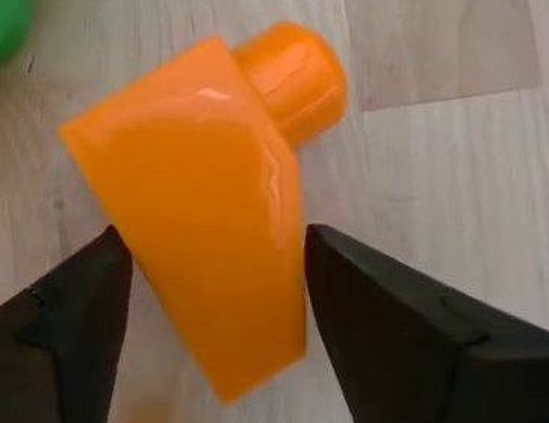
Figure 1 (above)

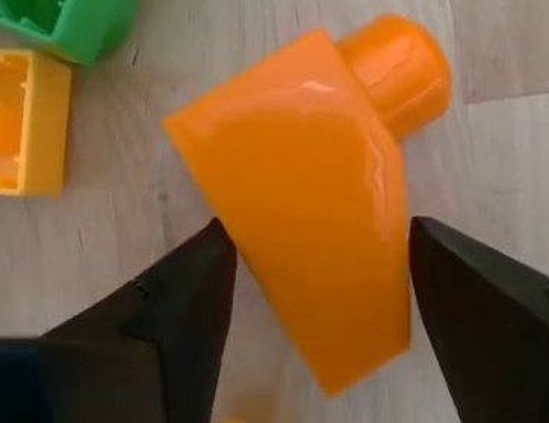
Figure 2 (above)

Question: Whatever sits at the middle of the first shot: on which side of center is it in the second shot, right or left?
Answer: right

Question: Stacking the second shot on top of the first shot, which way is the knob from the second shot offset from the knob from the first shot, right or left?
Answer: right

